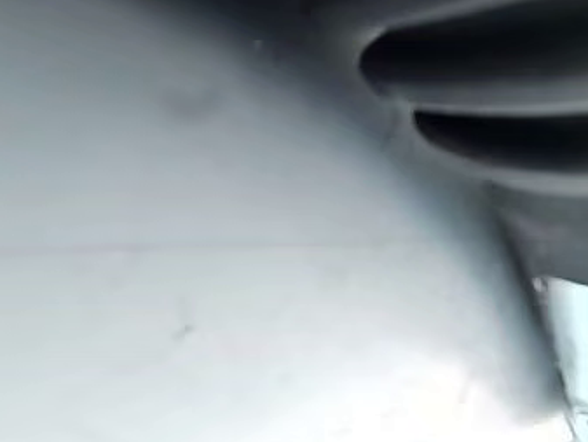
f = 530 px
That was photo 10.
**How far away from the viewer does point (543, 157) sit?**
approximately 6.4cm

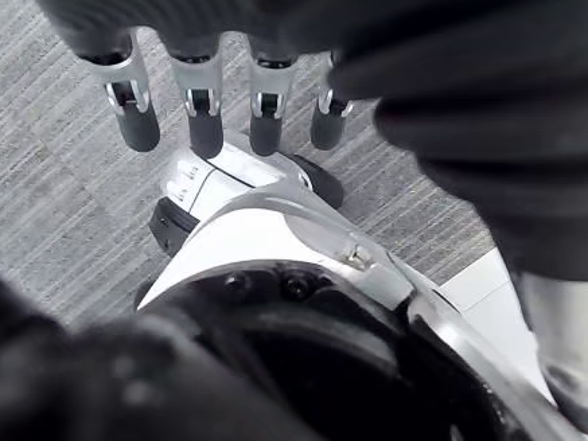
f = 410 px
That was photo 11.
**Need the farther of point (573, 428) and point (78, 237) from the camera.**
point (78, 237)

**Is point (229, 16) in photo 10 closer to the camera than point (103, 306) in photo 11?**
yes

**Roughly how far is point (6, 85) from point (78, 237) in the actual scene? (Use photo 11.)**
approximately 23.0cm

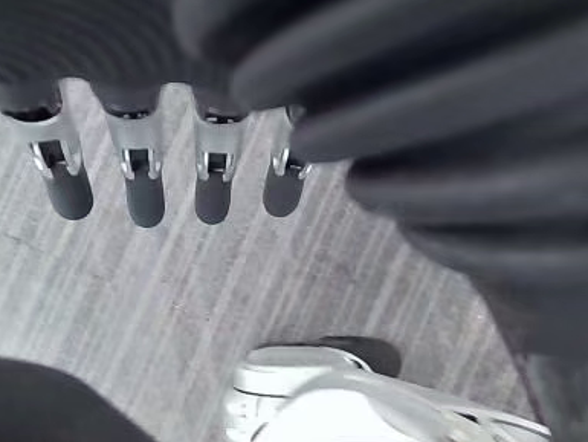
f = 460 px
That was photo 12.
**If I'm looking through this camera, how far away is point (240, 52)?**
approximately 6.9cm

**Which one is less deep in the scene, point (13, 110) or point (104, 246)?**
point (13, 110)

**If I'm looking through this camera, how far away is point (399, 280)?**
approximately 60.0cm

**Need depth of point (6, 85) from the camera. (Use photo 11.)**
approximately 53.9cm

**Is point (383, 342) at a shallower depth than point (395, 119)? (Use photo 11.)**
no

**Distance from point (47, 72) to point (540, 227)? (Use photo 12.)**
approximately 8.9cm

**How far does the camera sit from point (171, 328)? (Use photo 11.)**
approximately 8.4cm

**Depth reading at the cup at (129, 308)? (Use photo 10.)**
approximately 6.1cm

